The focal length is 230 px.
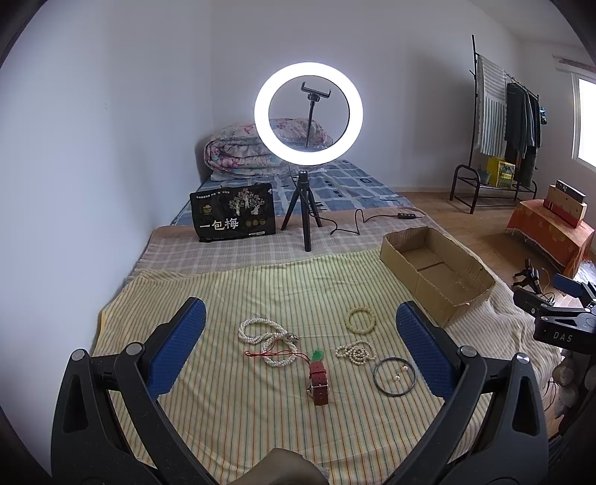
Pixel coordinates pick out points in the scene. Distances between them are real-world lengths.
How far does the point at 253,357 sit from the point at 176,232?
1.684 feet

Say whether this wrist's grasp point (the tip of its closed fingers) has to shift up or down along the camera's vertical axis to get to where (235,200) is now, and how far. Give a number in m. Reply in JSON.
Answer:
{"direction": "up", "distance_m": 0.131}

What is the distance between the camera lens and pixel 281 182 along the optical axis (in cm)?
117.2

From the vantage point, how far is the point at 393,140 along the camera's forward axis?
69.89 inches

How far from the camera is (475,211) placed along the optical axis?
1.644 meters

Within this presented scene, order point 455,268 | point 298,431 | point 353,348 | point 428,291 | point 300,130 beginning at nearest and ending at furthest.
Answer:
point 298,431 < point 353,348 < point 428,291 < point 455,268 < point 300,130

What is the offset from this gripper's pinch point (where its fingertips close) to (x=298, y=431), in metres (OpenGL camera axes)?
(0.000, -0.217, -0.085)

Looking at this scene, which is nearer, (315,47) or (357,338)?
(357,338)

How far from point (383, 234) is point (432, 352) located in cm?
62.6

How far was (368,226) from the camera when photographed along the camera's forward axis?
0.699m

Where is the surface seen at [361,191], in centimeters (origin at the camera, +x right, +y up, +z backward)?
(29.8, 21.1, -106.1)

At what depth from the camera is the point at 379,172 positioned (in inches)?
75.14

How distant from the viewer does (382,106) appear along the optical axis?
1617mm

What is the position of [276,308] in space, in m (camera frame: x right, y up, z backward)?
(-0.041, -0.136, -0.415)

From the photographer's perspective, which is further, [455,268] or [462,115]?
[462,115]

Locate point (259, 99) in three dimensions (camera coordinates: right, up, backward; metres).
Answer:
(-0.089, 0.303, -0.445)

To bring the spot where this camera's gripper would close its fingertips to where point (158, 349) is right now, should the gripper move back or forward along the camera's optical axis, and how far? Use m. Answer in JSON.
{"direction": "back", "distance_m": 0.066}

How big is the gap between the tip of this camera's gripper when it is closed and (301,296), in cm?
32.3

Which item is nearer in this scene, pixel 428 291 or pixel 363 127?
pixel 428 291

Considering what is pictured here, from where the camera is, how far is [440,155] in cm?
186.7

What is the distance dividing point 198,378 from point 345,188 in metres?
0.982

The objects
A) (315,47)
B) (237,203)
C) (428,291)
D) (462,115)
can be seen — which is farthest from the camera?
(462,115)

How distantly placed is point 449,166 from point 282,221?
2113 mm

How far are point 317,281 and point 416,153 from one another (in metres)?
1.929

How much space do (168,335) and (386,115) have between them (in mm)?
2061

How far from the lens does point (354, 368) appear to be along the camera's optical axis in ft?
0.982

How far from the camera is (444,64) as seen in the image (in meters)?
1.398
